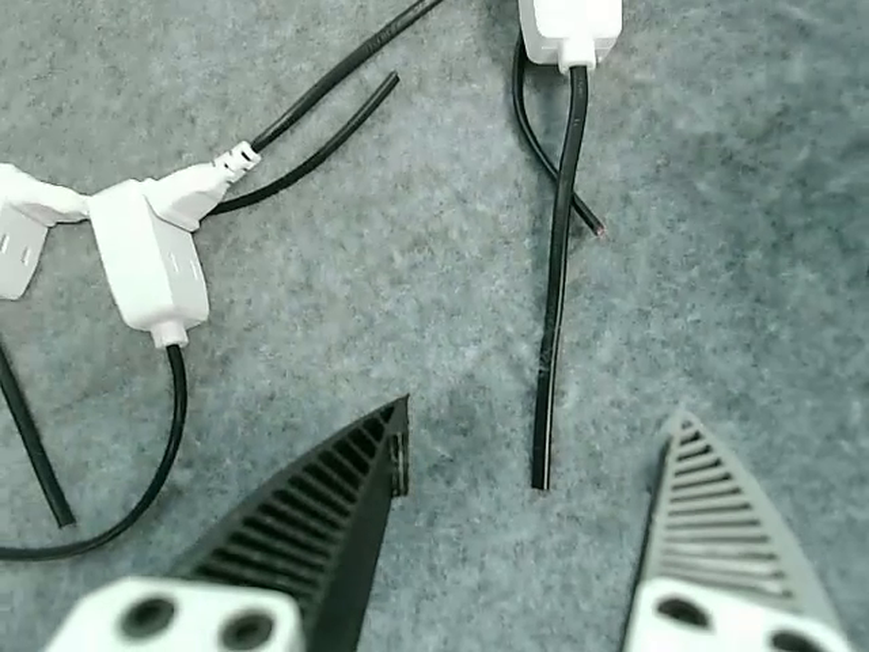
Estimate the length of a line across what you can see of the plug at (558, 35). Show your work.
True size: about 2.9 cm
Endpoints: (523, 35), (618, 35)
Size in pixels = 618 - 523 = 95 px
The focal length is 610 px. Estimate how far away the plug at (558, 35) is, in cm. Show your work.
Depth = focal length * true size / size in pixels = 610 * 2.9 / 95 = 18.6 cm
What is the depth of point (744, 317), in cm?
17.1
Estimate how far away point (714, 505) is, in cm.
9.2
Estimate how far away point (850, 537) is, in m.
0.151
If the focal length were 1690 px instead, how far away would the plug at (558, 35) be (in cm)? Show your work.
Depth = focal length * true size / size in pixels = 1690 * 2.9 / 95 = 51.6 cm
